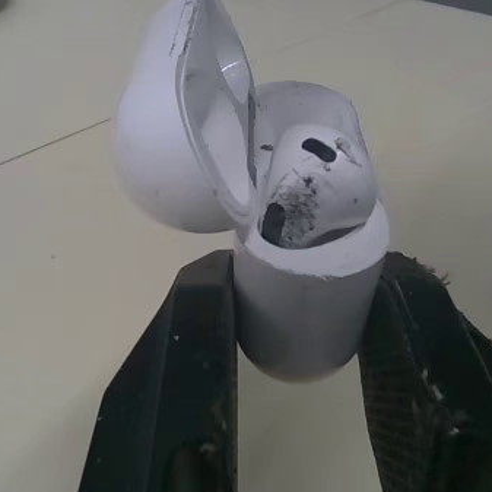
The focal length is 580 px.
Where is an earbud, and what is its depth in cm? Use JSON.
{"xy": [318, 196], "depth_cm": 7.0}
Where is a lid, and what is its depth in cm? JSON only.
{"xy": [186, 167], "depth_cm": 6.4}
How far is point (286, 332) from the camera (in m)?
0.07
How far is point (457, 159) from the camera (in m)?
0.29
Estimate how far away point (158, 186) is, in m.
0.07
